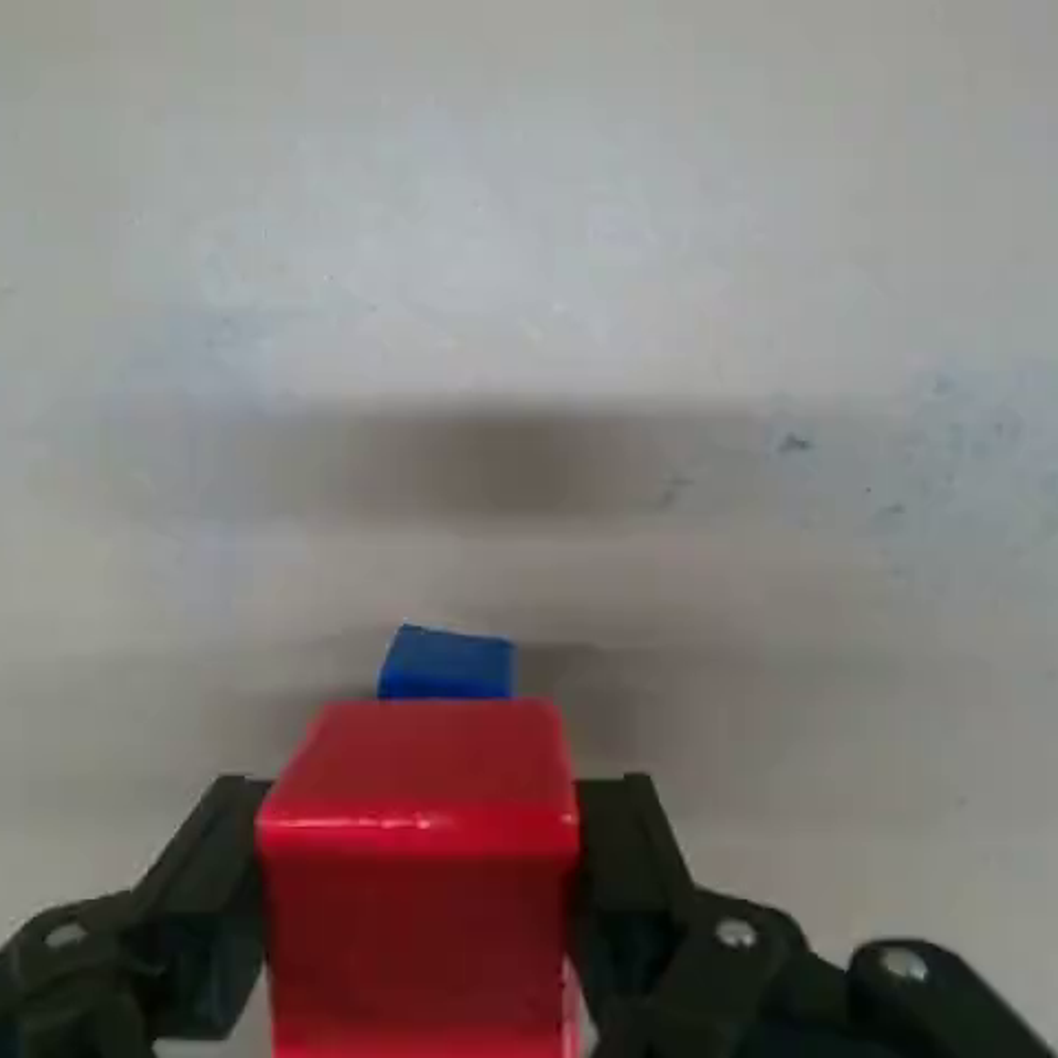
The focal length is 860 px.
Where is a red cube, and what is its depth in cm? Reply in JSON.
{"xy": [422, 825], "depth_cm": 11.7}
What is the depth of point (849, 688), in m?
0.228
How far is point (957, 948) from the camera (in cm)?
24.3
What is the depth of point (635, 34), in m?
0.197
